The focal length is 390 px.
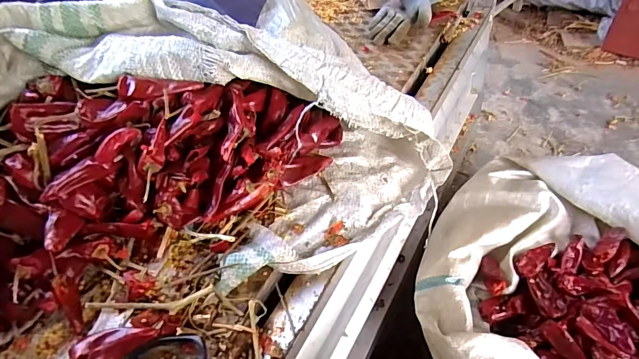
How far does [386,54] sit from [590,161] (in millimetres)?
408

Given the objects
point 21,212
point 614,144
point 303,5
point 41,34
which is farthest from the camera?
point 614,144

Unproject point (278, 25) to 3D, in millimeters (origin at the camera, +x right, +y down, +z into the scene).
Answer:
(-51, -195, 498)

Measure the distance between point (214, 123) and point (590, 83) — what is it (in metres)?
1.27

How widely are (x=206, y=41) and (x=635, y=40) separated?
4.350ft

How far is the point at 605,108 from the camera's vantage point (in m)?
1.15

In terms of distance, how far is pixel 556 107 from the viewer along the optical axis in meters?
1.20

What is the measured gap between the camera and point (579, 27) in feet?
4.25

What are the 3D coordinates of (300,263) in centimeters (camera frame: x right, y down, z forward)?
(-1.8, 8.5, 40.6)

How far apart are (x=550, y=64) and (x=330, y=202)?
4.001 ft

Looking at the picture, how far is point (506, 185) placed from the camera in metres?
0.69

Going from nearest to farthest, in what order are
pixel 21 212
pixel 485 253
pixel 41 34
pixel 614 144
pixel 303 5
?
pixel 21 212 → pixel 41 34 → pixel 303 5 → pixel 485 253 → pixel 614 144

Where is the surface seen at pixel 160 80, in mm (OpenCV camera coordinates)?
(-165, -103, 421)

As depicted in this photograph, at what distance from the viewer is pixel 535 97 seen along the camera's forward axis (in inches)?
49.28

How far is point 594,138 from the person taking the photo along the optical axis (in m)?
1.11

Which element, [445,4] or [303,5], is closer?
[303,5]

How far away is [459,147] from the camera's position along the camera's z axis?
0.86 m

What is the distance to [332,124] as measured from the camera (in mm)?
492

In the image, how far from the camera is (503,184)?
69.7 cm

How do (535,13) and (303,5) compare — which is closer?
(303,5)

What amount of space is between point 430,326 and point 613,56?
120.6 cm

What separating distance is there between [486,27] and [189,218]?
609mm
